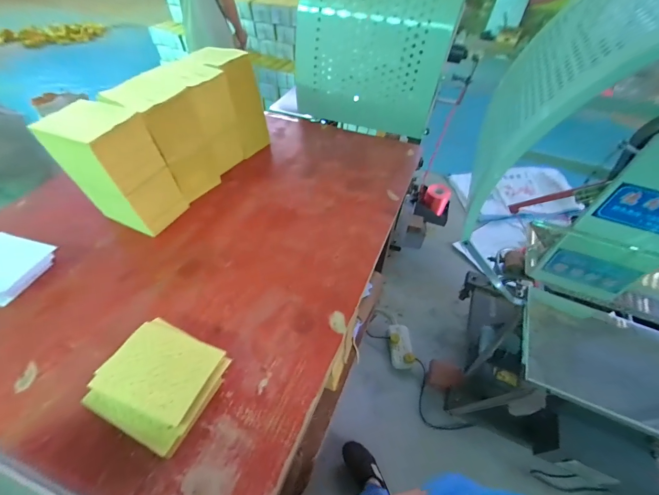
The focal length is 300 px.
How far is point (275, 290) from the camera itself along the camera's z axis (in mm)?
607

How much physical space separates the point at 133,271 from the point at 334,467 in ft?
3.48

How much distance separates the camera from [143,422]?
1.376ft

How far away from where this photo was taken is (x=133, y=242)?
0.67 meters

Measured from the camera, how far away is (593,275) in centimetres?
98.5

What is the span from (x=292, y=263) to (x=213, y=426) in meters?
0.32

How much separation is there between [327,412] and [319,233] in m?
0.58

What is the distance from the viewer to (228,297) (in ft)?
1.93

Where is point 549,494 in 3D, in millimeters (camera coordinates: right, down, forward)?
(820, 918, 1122)

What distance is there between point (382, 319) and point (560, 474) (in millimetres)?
804

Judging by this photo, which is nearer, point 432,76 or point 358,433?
point 432,76

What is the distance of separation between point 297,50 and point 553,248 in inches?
40.87

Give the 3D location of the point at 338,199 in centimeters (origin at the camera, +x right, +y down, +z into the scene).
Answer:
(2.3, -12.3, 77.5)

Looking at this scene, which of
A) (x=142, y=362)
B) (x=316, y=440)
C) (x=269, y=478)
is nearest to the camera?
(x=269, y=478)

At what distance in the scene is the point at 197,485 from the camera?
16.13 inches

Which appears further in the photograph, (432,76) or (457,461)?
(457,461)

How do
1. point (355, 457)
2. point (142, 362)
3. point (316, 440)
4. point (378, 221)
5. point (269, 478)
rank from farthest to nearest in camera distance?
point (355, 457), point (316, 440), point (378, 221), point (142, 362), point (269, 478)

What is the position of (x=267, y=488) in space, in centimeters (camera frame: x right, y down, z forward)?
(-8.4, 32.6, 40.8)

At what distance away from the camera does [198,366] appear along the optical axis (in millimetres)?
464

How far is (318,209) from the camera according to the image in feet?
2.50

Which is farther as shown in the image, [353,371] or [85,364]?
[353,371]

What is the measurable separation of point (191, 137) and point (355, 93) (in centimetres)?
53.3

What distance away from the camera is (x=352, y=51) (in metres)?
0.90
